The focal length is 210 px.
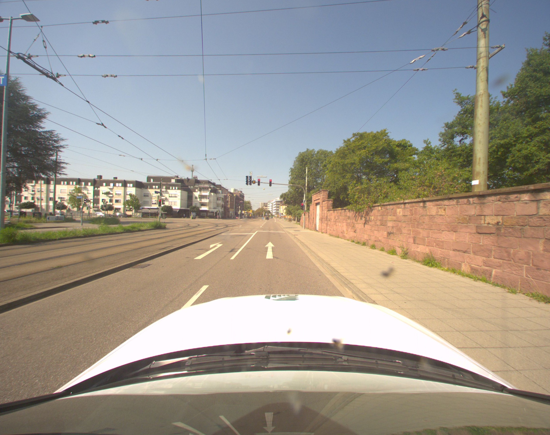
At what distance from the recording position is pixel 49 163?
1229 inches

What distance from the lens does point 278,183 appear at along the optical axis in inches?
981

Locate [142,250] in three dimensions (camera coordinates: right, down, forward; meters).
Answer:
(-5.72, 1.40, 8.66)

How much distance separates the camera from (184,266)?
6.44m

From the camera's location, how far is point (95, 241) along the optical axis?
10.9 metres

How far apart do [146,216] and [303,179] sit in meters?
55.0

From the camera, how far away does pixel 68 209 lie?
227 feet

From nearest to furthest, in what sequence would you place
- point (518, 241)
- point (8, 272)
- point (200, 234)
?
point (518, 241) → point (8, 272) → point (200, 234)

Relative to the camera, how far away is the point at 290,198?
3610 cm

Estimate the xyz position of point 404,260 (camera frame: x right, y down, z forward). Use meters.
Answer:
(4.00, 1.38, 6.55)

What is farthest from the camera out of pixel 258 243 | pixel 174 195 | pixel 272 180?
pixel 174 195

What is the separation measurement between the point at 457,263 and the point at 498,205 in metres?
1.60

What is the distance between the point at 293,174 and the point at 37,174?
3720 cm

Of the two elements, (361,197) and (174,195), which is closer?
(361,197)

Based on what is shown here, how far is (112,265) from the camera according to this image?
605 centimetres

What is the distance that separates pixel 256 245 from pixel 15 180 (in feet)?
132

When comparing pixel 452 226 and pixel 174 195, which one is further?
pixel 174 195

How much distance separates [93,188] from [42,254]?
84.0m

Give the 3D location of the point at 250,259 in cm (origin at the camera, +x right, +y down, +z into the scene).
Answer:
(-101, 153, 743)

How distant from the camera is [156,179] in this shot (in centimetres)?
7686

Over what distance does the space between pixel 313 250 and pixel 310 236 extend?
18.9 ft

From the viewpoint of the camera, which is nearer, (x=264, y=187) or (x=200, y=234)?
(x=200, y=234)

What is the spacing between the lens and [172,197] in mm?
73879
